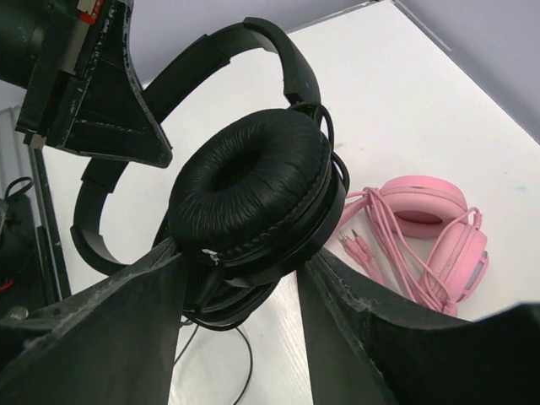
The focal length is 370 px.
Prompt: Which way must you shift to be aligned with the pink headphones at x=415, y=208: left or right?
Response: The pink headphones at x=415, y=208? right.

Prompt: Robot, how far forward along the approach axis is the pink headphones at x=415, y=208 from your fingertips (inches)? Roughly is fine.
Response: Around 7in forward.

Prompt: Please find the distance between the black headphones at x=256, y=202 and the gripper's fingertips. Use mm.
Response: 41mm, roughly.

